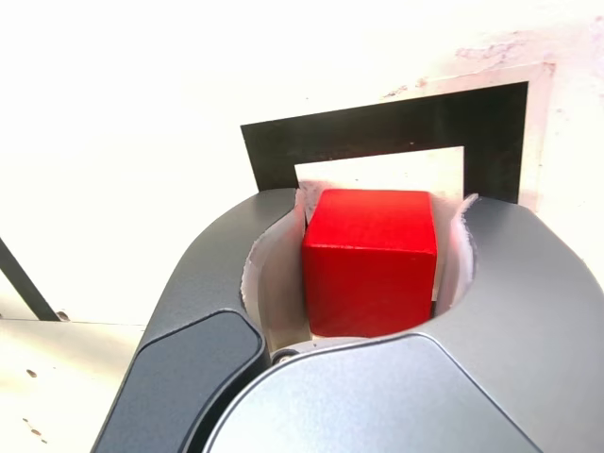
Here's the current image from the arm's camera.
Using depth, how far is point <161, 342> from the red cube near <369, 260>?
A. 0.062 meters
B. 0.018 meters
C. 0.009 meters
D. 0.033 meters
A

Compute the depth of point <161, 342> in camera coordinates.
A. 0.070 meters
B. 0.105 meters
A

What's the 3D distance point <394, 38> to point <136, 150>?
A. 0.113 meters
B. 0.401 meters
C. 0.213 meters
A

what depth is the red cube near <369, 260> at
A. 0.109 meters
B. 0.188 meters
A

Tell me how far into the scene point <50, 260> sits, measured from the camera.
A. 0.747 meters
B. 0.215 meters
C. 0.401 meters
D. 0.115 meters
B

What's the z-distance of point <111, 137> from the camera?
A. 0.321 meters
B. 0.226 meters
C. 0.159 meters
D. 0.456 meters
C

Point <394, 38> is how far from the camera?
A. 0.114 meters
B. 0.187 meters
A

